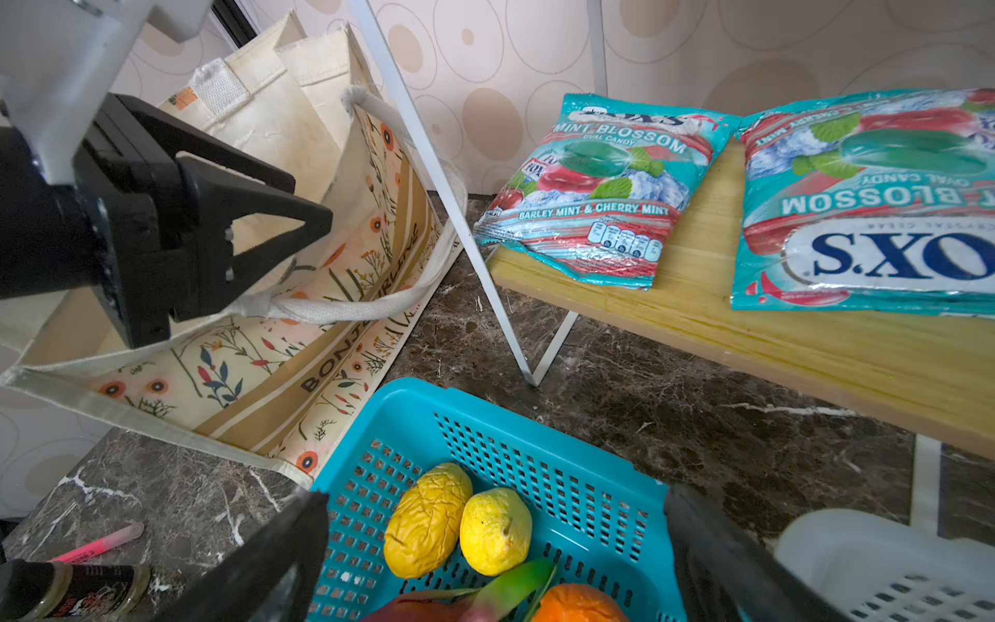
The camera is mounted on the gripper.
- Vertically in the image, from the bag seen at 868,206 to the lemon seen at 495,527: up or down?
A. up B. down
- B
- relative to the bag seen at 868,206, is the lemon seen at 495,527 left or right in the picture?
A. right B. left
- B
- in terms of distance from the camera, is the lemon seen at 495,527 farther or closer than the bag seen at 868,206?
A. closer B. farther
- B
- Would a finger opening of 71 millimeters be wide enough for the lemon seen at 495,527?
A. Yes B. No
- A
